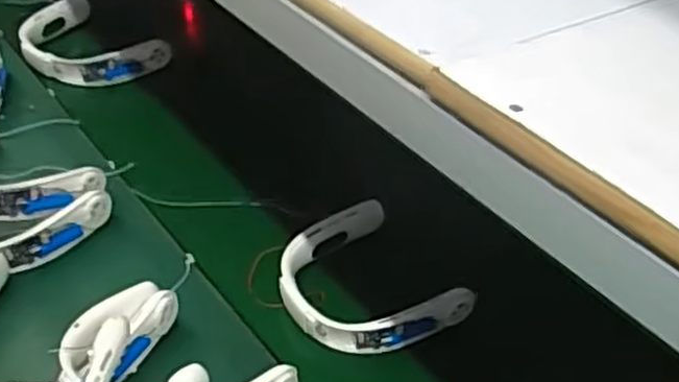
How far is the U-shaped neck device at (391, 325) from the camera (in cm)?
93.0
